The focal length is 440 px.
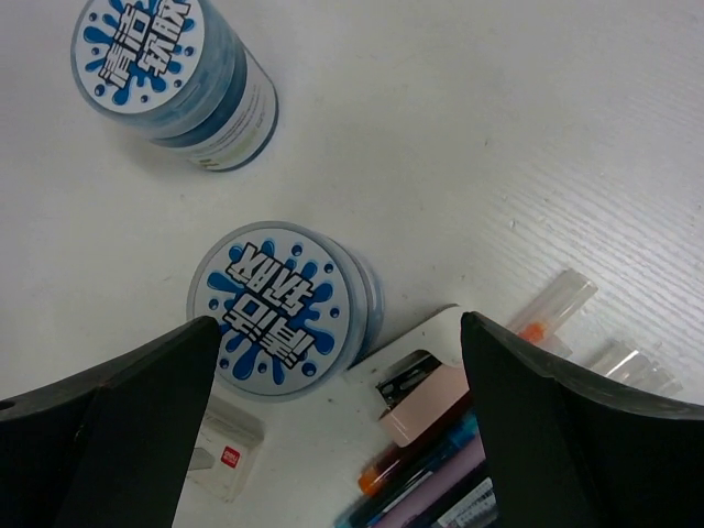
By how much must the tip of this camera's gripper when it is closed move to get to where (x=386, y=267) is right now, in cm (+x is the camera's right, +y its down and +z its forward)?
(2.1, -1.9, 6.3)

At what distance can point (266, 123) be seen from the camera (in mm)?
217

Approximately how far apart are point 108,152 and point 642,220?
280 mm

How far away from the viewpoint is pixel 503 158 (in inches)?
8.12

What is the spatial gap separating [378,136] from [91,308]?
0.605 ft

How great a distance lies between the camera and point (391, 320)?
210mm

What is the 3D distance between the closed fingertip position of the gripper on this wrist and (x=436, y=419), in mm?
68

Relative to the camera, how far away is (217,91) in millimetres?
174

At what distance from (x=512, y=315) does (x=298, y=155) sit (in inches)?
5.18

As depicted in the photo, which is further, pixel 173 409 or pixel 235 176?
pixel 235 176

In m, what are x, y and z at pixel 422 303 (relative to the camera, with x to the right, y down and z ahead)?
(0.033, 0.017, 0.208)

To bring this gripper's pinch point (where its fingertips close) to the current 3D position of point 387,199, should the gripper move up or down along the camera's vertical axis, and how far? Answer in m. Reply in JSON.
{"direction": "up", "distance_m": 0.052}

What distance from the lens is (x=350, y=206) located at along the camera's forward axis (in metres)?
0.22

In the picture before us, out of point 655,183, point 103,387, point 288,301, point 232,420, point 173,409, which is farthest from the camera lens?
point 232,420

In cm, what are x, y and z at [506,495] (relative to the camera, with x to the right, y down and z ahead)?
(3.8, 5.6, 10.6)

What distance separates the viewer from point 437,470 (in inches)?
7.58

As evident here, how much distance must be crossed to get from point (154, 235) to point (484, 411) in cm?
19.5

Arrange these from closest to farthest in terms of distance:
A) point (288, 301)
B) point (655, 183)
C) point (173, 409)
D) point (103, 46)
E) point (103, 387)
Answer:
point (103, 387) < point (173, 409) < point (288, 301) < point (103, 46) < point (655, 183)

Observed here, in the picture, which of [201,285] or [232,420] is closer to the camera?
[201,285]

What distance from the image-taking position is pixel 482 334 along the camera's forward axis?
124 mm

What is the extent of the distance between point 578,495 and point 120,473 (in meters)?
0.09

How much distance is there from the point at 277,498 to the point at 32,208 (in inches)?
8.59

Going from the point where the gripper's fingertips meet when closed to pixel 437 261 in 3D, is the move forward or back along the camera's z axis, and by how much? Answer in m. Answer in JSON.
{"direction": "forward", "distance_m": 0.059}

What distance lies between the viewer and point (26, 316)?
9.86 inches

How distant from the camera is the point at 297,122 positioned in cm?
22.7

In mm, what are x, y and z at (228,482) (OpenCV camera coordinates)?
(-60, 102, 204)
